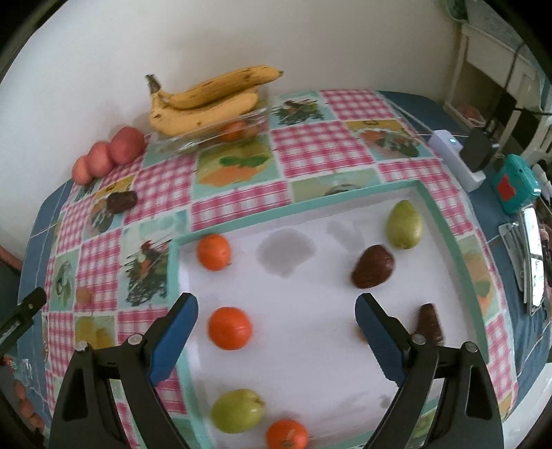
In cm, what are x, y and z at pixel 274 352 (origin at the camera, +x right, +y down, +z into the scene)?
(-0.1, 10.4, 17.3)

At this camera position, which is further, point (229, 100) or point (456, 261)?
point (229, 100)

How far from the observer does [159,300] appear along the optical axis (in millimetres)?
209

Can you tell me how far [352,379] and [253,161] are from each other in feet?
0.919

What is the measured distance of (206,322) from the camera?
0.633 feet

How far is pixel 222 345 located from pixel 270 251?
10.4cm

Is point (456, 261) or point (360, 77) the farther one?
point (360, 77)

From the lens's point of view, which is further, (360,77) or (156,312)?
(360,77)

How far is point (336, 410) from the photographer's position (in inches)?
5.53

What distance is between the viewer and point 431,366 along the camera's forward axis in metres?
0.050

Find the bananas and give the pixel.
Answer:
(205, 100)

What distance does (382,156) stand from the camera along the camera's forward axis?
0.825ft

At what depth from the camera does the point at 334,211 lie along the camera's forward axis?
0.742 ft

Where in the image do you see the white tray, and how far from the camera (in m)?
[239, 223], 0.211 m

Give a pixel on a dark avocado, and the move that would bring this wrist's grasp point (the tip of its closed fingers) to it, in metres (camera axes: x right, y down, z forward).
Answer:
(430, 325), offset (0.138, 0.042, 0.012)

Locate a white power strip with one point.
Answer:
(455,155)

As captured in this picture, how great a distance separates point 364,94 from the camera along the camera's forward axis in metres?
0.342

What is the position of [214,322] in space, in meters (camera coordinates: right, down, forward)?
(-0.051, 0.071, 0.164)

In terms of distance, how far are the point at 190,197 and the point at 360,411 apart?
0.312 meters

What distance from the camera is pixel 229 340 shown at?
0.156 metres

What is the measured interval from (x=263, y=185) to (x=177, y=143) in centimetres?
14.9

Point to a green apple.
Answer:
(238,411)

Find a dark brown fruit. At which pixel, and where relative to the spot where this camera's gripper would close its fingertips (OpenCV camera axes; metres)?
(373, 268), offset (0.085, -0.010, 0.042)
